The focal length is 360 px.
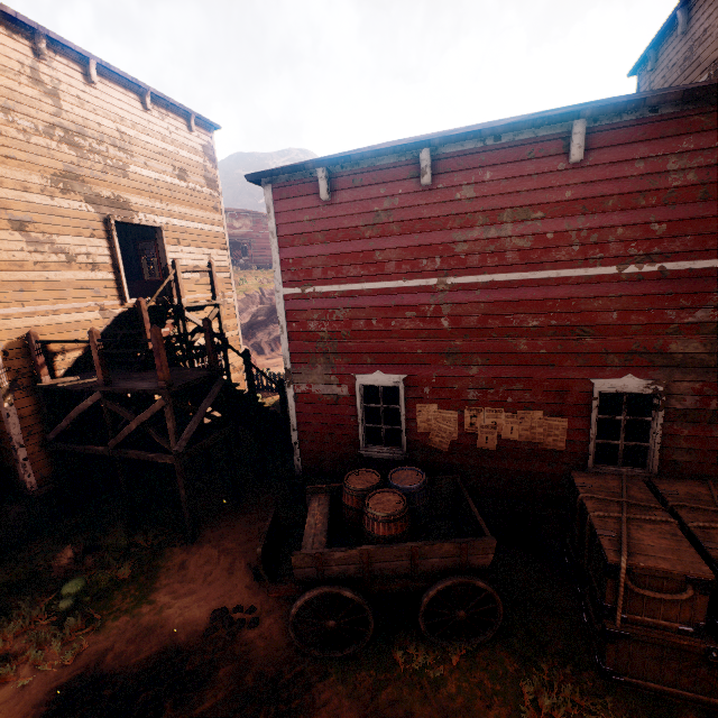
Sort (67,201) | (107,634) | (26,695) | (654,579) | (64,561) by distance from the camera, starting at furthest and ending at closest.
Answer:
(67,201) → (64,561) → (107,634) → (26,695) → (654,579)

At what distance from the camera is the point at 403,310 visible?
643 cm

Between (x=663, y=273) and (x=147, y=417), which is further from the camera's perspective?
(x=147, y=417)

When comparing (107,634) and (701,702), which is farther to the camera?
(107,634)

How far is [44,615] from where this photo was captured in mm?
6027

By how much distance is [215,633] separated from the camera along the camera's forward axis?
18.0 feet

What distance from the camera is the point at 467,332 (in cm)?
617

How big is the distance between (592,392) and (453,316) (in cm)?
248

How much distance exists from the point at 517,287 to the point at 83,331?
10.1m

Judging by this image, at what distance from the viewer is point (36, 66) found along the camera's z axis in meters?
8.10

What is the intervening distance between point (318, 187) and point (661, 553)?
7.19m

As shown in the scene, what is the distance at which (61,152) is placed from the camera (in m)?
8.59

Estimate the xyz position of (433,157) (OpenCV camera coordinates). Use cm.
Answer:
(119, -321, 573)

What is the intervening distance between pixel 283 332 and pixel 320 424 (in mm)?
2060

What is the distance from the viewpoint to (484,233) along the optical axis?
5.74 metres

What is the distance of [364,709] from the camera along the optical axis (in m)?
4.39

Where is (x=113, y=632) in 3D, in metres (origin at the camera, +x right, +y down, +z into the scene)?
(-3.85, 4.29, 5.64)

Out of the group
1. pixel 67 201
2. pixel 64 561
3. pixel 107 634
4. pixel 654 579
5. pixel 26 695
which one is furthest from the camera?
pixel 67 201

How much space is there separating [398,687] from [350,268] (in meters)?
6.21

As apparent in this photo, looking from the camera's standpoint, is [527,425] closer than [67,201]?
Yes

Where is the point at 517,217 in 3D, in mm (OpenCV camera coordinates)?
(2449, -2190, 5539)

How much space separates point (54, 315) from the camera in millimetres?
8477

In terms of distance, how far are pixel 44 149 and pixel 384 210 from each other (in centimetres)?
828
